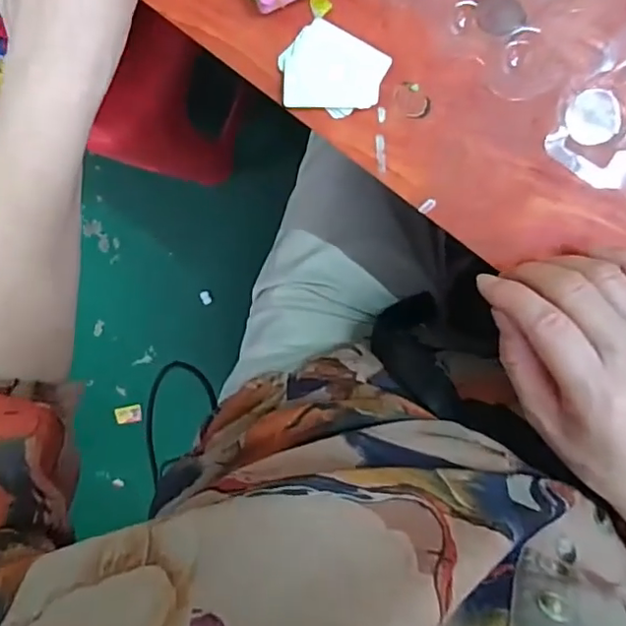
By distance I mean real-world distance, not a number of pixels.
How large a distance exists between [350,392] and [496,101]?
202mm

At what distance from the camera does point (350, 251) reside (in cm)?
50.9

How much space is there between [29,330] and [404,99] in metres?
0.25

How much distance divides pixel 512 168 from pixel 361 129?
0.09 metres

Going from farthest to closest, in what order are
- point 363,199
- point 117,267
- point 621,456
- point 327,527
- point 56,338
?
point 117,267 → point 363,199 → point 56,338 → point 621,456 → point 327,527

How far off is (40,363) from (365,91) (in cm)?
24.2

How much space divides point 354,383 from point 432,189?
0.14m

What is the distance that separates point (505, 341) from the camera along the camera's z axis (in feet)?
1.02

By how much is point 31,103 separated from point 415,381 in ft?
0.93

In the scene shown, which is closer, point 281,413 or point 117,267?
point 281,413

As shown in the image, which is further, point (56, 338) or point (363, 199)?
point (363, 199)

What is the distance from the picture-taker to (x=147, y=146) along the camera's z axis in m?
0.71

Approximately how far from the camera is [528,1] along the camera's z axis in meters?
0.31

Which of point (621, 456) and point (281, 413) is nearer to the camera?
point (621, 456)

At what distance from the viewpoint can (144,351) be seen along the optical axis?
3.663 feet

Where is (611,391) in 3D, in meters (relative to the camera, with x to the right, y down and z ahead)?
(0.132, 0.031, 0.271)

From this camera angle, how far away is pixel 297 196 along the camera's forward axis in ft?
1.70

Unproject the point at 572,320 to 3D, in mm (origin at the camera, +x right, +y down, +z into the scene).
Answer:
(125, 0, 288)

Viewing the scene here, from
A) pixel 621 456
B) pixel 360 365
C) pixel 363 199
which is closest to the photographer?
pixel 621 456

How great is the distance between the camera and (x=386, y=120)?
33.3cm

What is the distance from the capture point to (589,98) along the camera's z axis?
32.2 cm

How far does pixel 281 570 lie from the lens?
22.1 centimetres

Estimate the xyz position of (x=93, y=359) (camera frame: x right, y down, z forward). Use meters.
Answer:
(-0.427, 0.079, 1.105)
